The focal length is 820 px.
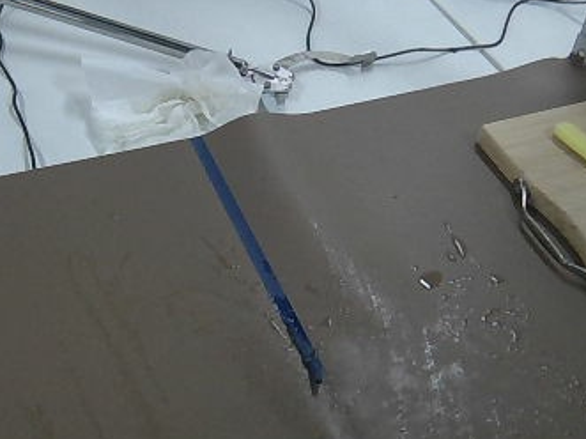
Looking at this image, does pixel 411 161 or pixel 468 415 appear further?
pixel 411 161

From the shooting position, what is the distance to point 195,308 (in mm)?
530

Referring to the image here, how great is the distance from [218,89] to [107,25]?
0.498 ft

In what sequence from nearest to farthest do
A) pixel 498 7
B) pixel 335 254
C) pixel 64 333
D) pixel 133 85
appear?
pixel 64 333 < pixel 335 254 < pixel 133 85 < pixel 498 7

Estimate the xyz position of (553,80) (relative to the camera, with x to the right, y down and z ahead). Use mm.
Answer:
(229, -123, 733)

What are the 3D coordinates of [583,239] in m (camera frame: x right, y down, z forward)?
(0.203, 0.014, 0.577)

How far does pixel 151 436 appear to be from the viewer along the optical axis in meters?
0.461

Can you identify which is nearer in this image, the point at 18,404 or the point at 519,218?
the point at 18,404

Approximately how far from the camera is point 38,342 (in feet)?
1.647

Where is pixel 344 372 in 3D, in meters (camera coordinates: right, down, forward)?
(0.031, 0.094, 0.501)

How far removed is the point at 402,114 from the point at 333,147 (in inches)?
2.99

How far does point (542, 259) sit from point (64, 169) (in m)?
0.354

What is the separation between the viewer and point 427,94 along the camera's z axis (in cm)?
71.2

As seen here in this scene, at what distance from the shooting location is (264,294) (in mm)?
542

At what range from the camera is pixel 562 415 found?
19.27 inches

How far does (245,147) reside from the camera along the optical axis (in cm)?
64.5

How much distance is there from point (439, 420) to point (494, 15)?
67.7 centimetres

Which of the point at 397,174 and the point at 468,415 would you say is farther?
the point at 397,174

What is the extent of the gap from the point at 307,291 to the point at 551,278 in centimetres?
17.0

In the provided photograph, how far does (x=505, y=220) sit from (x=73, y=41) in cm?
54.6

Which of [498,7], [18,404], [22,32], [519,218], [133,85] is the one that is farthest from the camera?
[498,7]

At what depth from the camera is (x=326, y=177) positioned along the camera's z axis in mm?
628

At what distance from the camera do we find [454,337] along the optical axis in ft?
1.729
